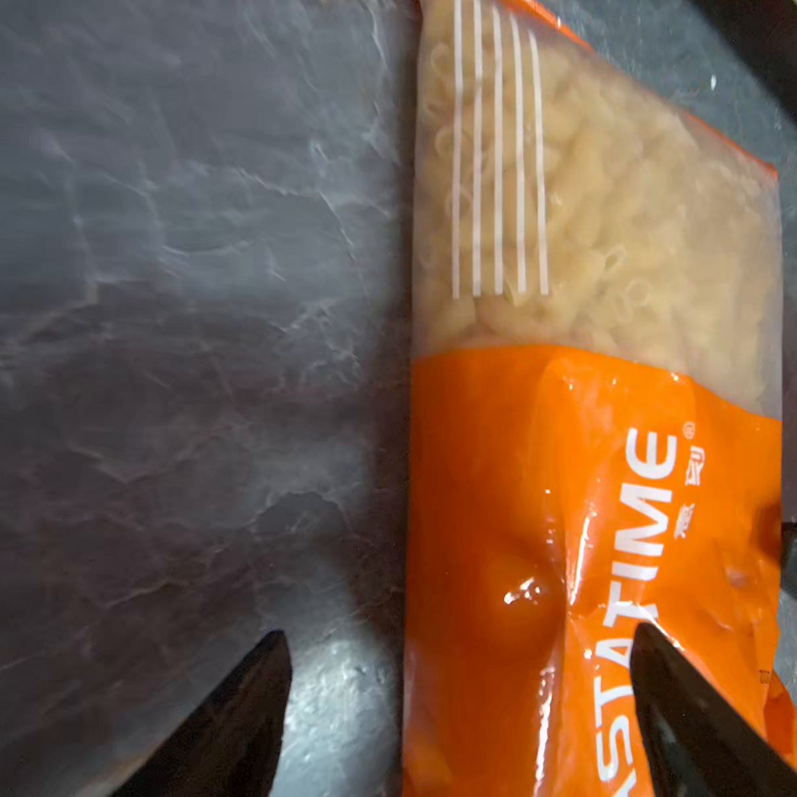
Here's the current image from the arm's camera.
In the wrist camera view, aligning the jaws with the orange PASTATIME macaroni bag at (596, 496) takes a move of four centimetres to the right and one centimetre up.
The remaining forward travel before the fingers are even with the orange PASTATIME macaroni bag at (596, 496) is three centimetres.
